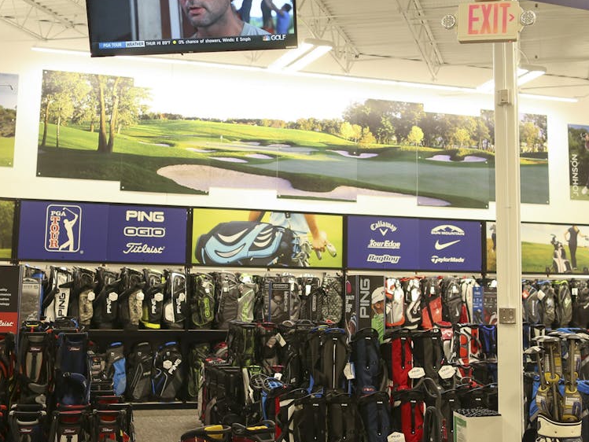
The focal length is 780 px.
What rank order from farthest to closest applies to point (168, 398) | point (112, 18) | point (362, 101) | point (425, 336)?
point (362, 101) > point (168, 398) > point (425, 336) > point (112, 18)

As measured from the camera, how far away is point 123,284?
1113 centimetres

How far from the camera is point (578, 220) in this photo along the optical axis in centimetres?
1428

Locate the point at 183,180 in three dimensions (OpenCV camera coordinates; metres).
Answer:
(-1.76, -0.65, 12.49)

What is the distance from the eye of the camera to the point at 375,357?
268 inches

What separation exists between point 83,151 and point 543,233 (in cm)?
795

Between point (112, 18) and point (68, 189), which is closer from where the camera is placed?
point (112, 18)

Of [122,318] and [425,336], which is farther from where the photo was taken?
[122,318]

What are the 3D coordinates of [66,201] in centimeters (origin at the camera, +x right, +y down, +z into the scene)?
(-335, -29, 1166)

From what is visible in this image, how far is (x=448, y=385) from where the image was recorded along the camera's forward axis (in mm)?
6064

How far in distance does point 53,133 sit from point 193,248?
110 inches

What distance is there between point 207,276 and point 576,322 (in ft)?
21.3

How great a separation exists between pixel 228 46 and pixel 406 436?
10.4 feet

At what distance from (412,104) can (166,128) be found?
435 centimetres

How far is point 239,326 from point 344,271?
4413mm

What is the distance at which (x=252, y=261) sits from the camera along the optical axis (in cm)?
1217

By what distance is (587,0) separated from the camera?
4.39 m

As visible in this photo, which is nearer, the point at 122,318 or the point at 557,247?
the point at 122,318

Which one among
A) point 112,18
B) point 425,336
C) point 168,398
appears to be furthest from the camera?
point 168,398

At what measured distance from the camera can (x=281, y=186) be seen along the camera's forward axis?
1285 cm

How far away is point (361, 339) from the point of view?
681cm

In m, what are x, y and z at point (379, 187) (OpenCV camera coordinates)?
(1.47, -0.58, 13.31)

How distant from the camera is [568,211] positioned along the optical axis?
14.3m
